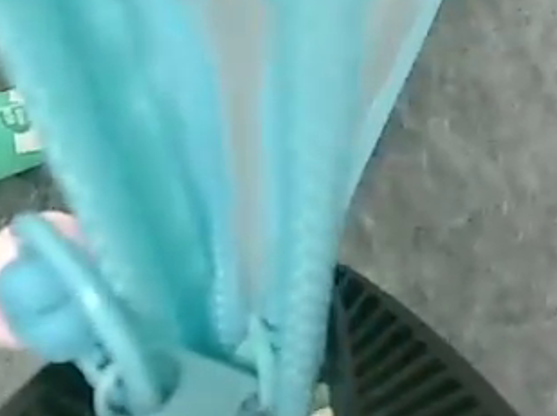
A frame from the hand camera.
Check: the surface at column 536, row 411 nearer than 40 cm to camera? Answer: Yes.
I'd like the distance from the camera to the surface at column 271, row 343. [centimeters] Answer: About 11.3 cm.
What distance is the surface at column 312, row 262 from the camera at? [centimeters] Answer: About 11.2 cm.
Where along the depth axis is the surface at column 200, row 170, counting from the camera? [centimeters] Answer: About 10.9 cm.
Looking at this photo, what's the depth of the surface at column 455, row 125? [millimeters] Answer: About 243 mm.
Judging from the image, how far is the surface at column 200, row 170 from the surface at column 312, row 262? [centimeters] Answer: About 2.0 cm.
